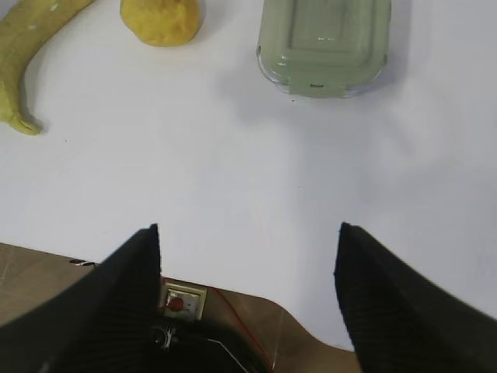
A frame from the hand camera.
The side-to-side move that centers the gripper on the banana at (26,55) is two hundred twenty-one millimetres left.
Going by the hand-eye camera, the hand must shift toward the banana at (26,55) up.
